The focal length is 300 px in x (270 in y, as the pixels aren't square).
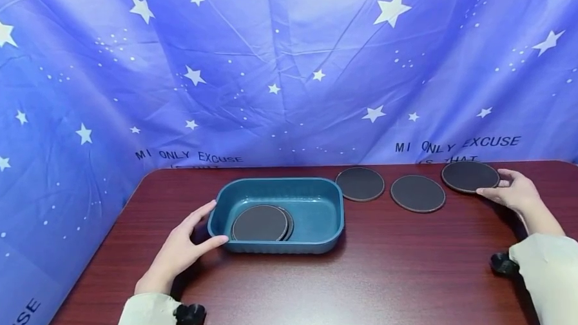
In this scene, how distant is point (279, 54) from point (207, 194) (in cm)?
38.8

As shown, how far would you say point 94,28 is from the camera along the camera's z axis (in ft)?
1.634

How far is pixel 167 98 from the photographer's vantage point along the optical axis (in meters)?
0.620

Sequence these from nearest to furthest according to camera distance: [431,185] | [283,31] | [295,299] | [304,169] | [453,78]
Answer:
[283,31] < [295,299] < [453,78] < [431,185] < [304,169]

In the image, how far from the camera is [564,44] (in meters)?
0.466

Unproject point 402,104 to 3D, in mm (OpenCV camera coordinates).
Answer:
(223, -126, 582)

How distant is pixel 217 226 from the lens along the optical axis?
62.2cm

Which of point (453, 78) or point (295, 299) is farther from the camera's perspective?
point (453, 78)

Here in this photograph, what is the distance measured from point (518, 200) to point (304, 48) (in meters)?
0.443

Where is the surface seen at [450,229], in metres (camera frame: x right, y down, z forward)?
(0.302, 0.138, 0.552)

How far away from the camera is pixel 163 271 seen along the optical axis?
0.476 metres

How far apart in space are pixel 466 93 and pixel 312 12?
13.34 inches

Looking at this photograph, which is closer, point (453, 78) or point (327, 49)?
point (327, 49)

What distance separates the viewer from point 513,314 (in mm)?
431

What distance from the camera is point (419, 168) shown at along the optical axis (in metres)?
0.675

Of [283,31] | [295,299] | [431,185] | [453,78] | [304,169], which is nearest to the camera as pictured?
[283,31]

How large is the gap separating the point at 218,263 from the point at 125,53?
1.460 feet

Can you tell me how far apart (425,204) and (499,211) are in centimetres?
13.2

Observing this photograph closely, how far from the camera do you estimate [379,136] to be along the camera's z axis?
64.3 cm

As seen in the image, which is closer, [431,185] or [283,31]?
[283,31]

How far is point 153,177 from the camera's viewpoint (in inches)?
30.67

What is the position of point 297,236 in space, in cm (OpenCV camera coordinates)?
(1.6, 15.2, 55.9)

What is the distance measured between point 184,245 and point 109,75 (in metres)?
0.375
